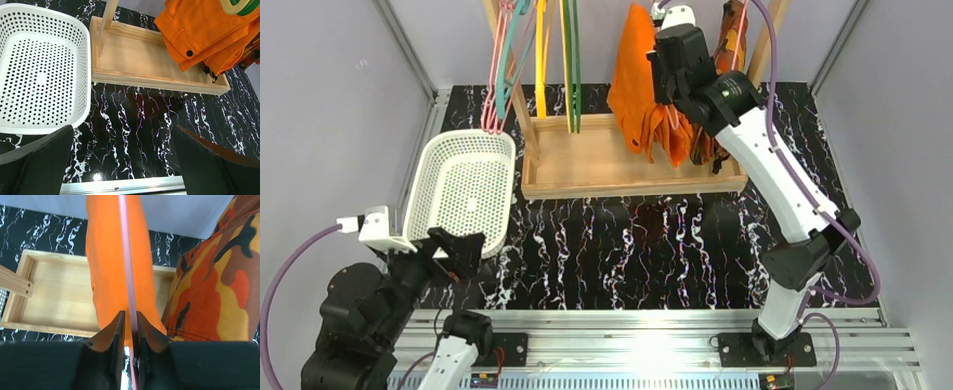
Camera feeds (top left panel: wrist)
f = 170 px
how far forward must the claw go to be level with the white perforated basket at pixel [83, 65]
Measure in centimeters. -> roughly 30.8 cm
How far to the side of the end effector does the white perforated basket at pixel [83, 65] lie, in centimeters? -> left: 11.7 cm
